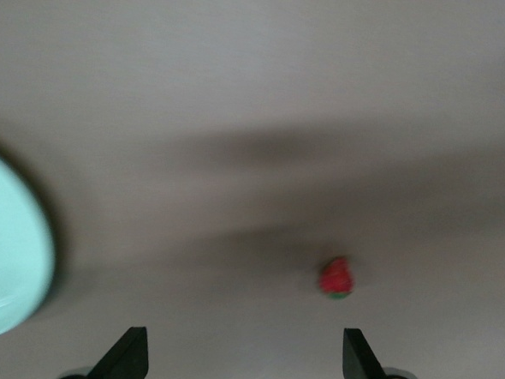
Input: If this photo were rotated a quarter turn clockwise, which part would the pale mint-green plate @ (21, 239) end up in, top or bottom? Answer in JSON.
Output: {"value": "top"}
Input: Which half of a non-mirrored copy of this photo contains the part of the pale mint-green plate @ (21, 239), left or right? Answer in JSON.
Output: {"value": "left"}
